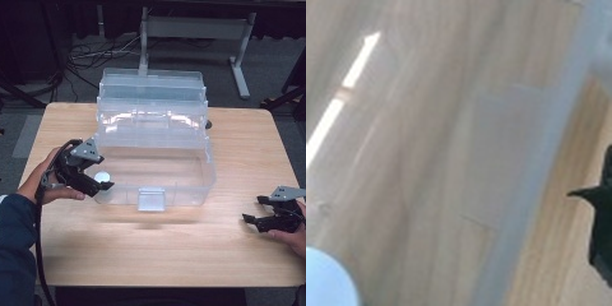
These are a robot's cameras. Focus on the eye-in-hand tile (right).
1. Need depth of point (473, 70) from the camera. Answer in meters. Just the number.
0.263
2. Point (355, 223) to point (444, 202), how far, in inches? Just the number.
1.5
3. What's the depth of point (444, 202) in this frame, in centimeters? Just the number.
23.4
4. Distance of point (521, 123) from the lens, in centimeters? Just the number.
25.2
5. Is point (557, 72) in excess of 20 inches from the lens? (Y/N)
N
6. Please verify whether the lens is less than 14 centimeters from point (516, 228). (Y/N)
N
